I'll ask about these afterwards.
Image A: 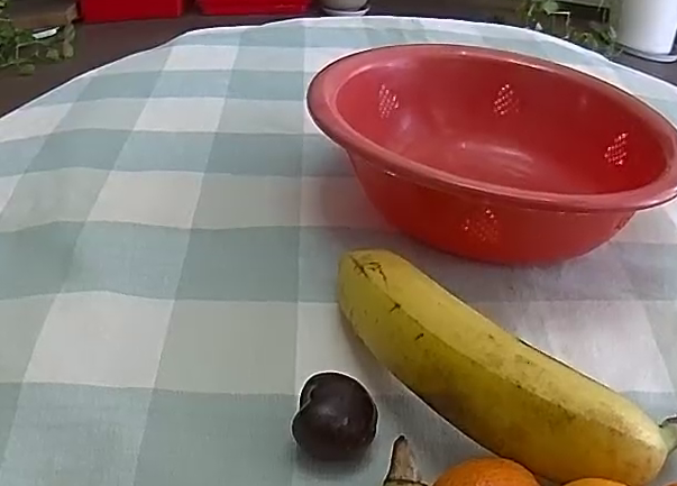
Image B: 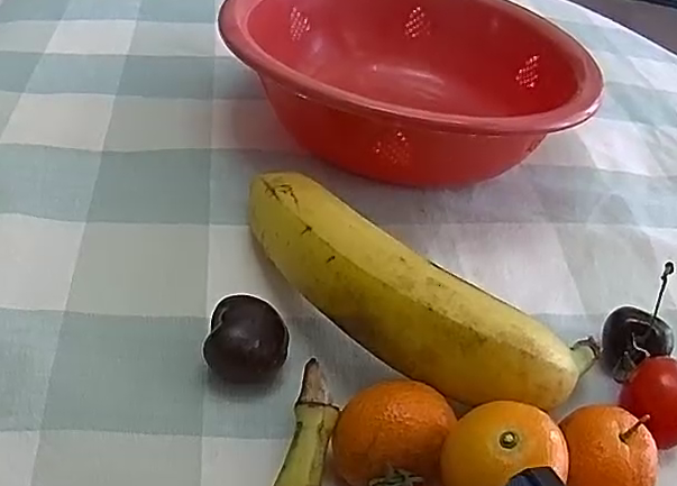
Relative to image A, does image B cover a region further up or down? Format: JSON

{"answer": "down"}

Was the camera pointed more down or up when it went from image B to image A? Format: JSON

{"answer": "up"}

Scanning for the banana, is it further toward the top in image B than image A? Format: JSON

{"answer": "yes"}

